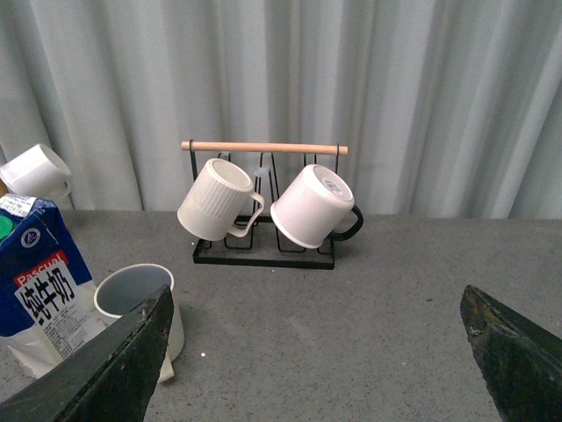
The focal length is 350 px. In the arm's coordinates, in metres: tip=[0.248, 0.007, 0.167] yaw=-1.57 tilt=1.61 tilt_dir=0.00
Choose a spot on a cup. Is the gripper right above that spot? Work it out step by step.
Cup: at (221, 189)
Where the gripper would land: below the picture
Offset right in the picture ≈ -0.093 m
Offset up in the picture ≈ 0.356 m
Picture right, in the arm's axes = (cos(yaw), sin(yaw)) = (cos(-1.57), sin(-1.57)) = (0.001, -1.000)
Picture up, in the arm's axes = (-sin(yaw), cos(yaw)) = (1.000, 0.001)
Move = offset right × picture right + offset up × picture up = -0.093 × (0.001, -1.000) + 0.356 × (1.000, 0.001) = (0.356, 0.093) m
Target = tip + move = (0.248, 0.007) + (0.356, 0.093) = (0.604, 0.100) m
Distance to move = √(0.356² + 0.093²) = 0.368 m
Lined up (within 0.02 m)? 0.368 ≥ 0.02, so no
